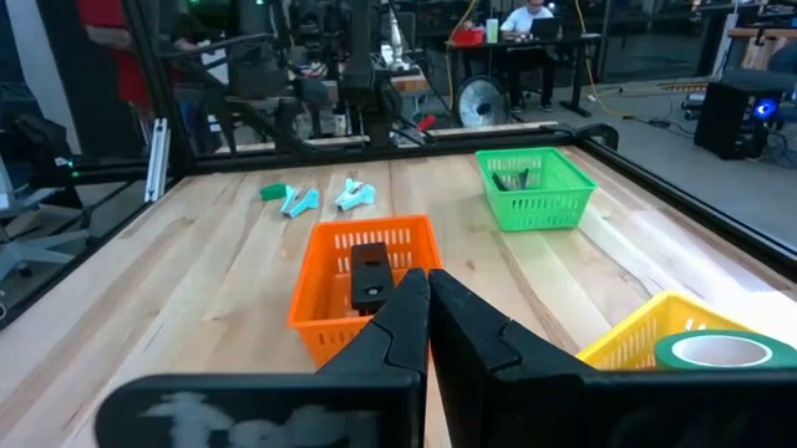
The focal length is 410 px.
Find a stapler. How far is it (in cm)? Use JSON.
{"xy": [358, 194], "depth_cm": 56.7}
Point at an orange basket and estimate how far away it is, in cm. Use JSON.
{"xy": [321, 324], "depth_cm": 25.7}
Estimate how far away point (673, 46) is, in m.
3.505
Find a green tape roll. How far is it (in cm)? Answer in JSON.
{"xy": [701, 349], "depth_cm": 21.5}
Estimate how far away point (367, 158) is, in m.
0.724
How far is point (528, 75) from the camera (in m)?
3.303
